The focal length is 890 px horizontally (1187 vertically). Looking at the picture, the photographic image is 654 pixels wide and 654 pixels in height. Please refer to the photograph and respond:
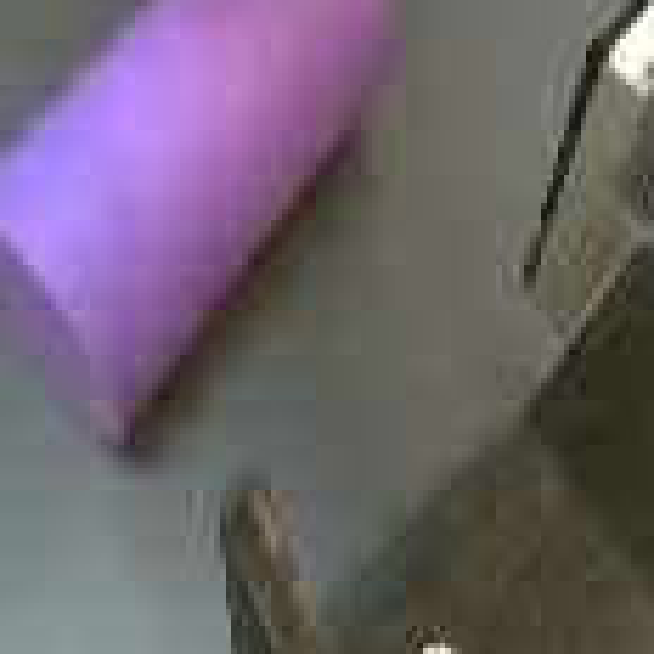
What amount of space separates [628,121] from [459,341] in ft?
0.35

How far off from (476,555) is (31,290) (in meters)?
0.10

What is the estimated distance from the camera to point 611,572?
18.7cm

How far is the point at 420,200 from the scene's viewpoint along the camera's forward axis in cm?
23.2

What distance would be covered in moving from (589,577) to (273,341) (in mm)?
80

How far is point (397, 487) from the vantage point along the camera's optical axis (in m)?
0.20

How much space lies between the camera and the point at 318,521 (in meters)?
0.20

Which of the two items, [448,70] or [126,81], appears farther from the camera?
[448,70]

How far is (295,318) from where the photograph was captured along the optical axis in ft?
0.71

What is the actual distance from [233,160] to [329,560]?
67mm

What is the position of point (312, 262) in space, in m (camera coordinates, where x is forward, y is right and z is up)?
(0.222, -0.004, 0.012)

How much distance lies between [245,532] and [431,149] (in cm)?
13.9

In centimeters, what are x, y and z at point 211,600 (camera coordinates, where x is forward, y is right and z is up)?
(18.8, -2.4, -4.3)

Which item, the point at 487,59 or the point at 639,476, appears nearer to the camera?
the point at 639,476

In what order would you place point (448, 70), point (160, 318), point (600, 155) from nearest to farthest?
point (600, 155)
point (160, 318)
point (448, 70)

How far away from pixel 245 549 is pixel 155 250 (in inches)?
2.73

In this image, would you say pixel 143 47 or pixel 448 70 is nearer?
pixel 143 47

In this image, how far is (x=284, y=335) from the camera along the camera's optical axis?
0.21 m

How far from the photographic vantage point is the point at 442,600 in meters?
0.18

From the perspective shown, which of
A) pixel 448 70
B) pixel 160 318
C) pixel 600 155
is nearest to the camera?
pixel 600 155

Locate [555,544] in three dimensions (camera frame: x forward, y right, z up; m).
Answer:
(0.189, 0.047, -0.034)

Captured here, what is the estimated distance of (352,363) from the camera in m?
0.21

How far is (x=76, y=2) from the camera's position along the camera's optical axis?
10.05 inches
